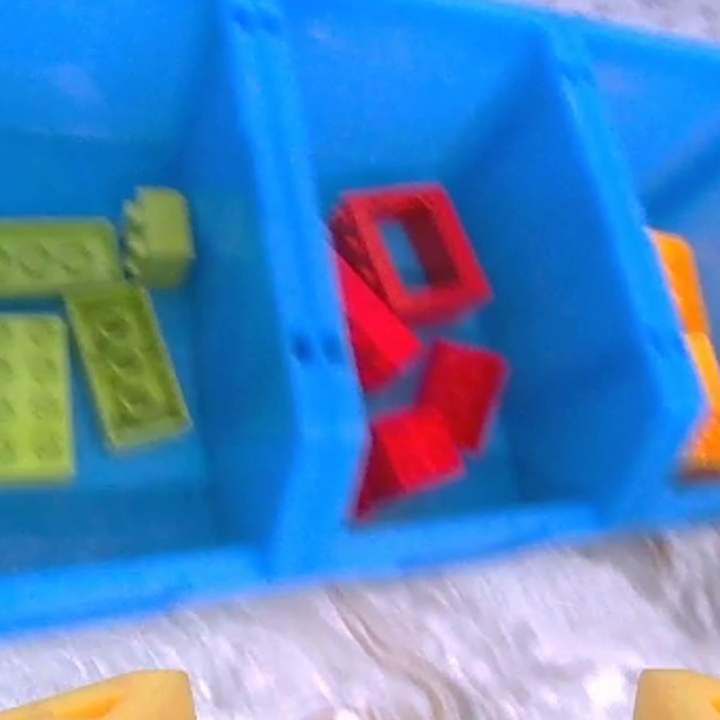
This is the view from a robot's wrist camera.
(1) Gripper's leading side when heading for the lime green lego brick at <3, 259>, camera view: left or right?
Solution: left
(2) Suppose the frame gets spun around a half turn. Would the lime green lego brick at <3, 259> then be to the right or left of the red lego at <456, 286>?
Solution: right
